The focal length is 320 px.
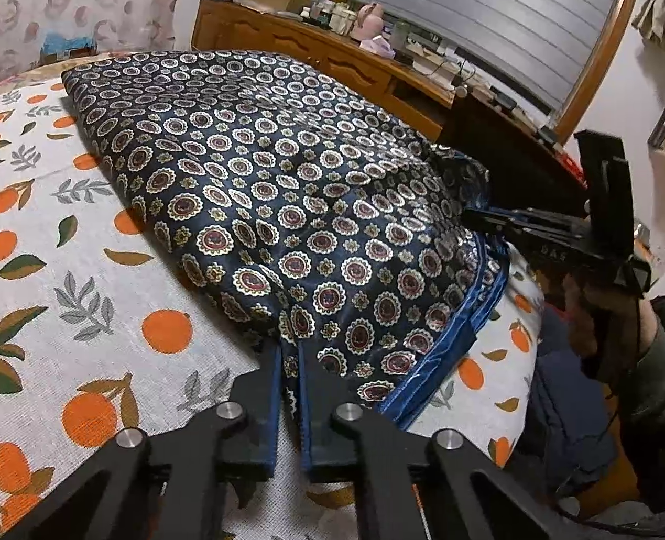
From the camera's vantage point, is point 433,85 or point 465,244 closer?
point 465,244

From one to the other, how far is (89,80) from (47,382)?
234mm

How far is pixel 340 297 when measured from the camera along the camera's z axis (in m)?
0.150

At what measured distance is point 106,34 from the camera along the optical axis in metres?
1.124

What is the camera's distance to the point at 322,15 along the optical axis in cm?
138.3

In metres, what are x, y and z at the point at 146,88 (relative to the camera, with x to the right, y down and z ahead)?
(-0.139, -0.144, 0.193)

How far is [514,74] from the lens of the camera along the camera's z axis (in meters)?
1.145

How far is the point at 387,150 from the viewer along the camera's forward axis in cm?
26.8

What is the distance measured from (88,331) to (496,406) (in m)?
0.215

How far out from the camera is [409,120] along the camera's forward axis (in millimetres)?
1144

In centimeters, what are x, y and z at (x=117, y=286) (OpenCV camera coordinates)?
(-9.3, 0.7, 11.9)

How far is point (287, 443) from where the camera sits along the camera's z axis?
0.113 metres

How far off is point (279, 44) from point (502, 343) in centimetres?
164.3

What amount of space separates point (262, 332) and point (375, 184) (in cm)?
13.8

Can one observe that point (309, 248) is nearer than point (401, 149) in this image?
Yes

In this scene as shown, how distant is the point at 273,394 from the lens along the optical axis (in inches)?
3.42

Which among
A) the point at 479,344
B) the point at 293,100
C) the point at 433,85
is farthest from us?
the point at 433,85

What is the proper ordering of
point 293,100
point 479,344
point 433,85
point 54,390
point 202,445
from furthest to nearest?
point 433,85 → point 293,100 → point 479,344 → point 54,390 → point 202,445

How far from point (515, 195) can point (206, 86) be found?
0.735 metres

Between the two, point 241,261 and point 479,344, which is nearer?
point 241,261

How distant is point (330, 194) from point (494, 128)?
653 millimetres

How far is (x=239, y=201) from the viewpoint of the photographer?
0.519 feet

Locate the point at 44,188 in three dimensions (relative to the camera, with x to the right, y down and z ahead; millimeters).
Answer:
(-163, -48, 127)
